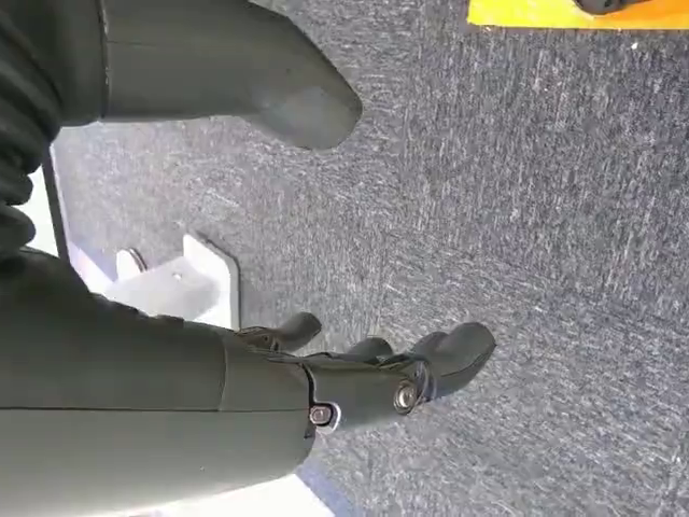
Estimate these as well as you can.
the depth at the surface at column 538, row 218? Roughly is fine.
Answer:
Its depth is about 53 cm.
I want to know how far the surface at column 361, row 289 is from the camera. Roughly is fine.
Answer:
Its depth is about 79 cm.
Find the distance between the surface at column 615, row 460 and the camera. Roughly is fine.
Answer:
Around 52 cm.
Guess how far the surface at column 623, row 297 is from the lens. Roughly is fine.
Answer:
Looks like 47 cm.
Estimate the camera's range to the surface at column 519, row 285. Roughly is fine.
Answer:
Estimated at 56 cm.
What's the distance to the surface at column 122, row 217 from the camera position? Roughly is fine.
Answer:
Approximately 162 cm.
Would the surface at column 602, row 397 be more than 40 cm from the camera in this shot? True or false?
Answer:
True.
